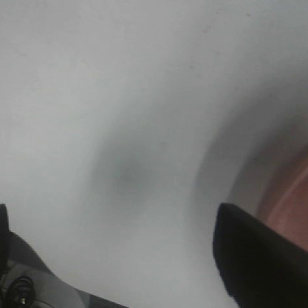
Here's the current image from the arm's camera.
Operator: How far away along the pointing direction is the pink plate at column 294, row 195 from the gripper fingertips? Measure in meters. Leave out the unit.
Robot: 0.072
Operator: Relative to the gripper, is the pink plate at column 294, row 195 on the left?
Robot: no
